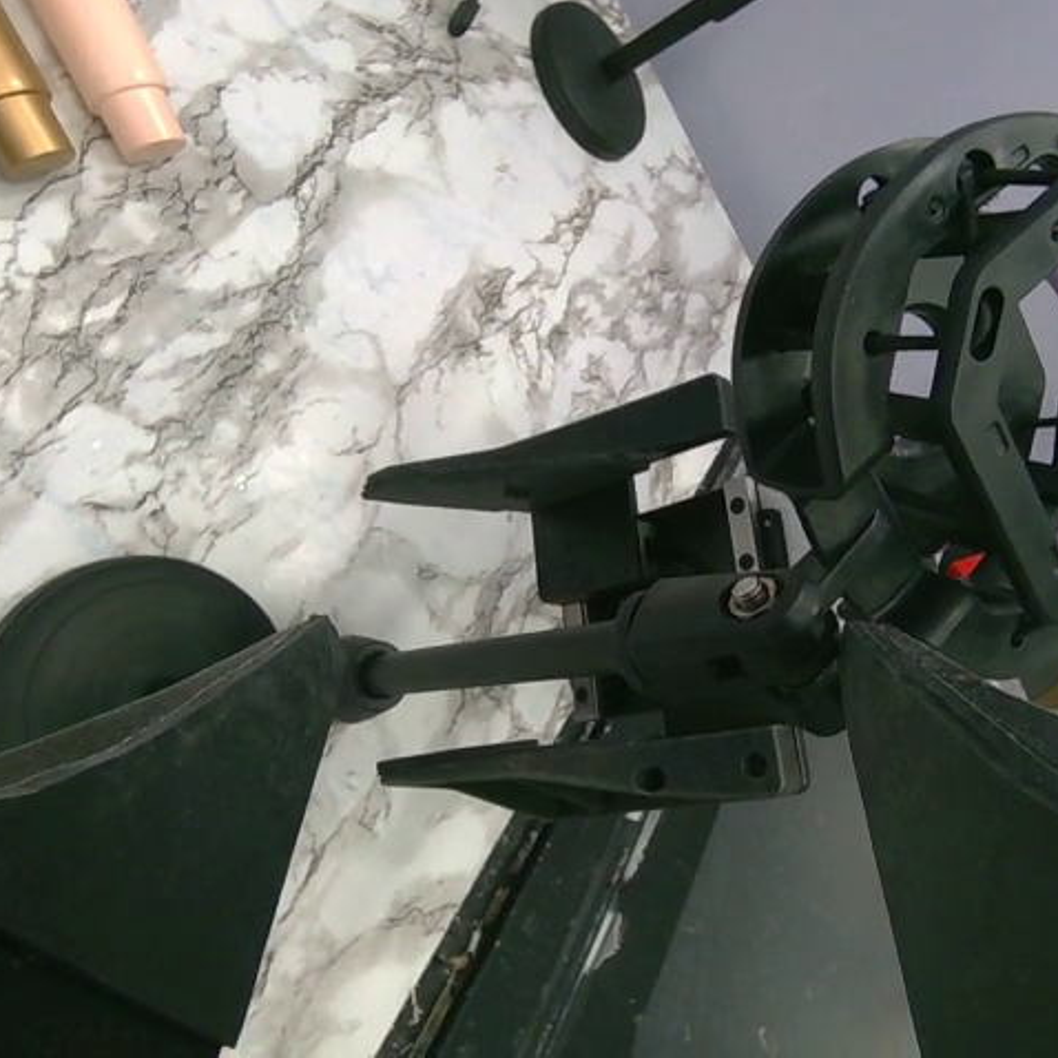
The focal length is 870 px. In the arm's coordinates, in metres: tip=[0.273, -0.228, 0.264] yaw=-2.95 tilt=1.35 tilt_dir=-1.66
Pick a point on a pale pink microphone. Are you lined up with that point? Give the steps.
Pale pink microphone: at (96, 34)
Where the gripper would land if lowered straight down: (69, 745)
Gap right in the image ≈ -0.052 m, after correcting for the viewing angle (in raw pixels, the point is right of the landing spot)
Gap up in the image ≈ 0.256 m
Image right, in the arm's axes = (cos(yaw), sin(yaw)) = (cos(-2.95), sin(-2.95)) = (-0.982, -0.190)
Image up, in the arm's axes = (-sin(yaw), cos(yaw)) = (0.190, -0.982)
Move = gap right × image right + gap up × image up = -0.052 × (-0.982, -0.190) + 0.256 × (0.190, -0.982) = (0.100, -0.242) m
New position = tip + move = (0.273, -0.228) + (0.100, -0.242) = (0.373, -0.470) m
Distance to move = √(0.100² + (-0.242)²) = 0.262 m
Lined up (within 0.02 m)? 0.262 ≥ 0.02, so no
